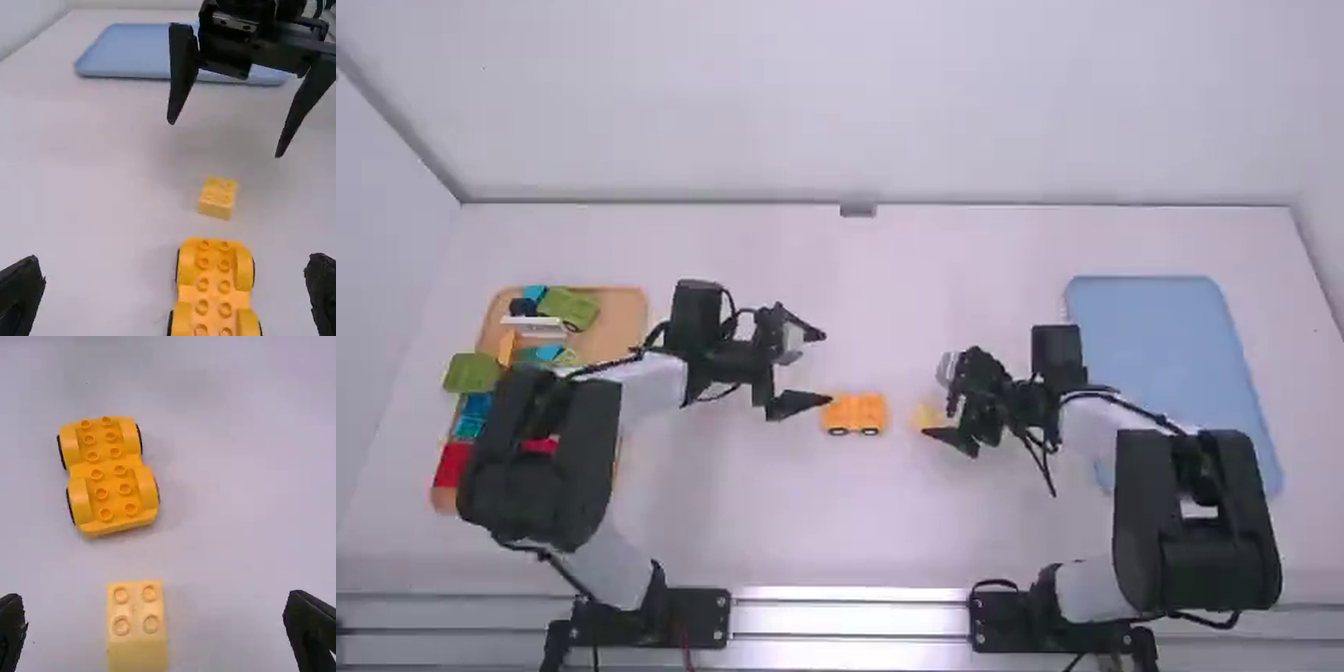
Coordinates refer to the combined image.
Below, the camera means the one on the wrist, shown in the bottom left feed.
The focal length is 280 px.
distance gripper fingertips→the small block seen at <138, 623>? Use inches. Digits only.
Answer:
2.2
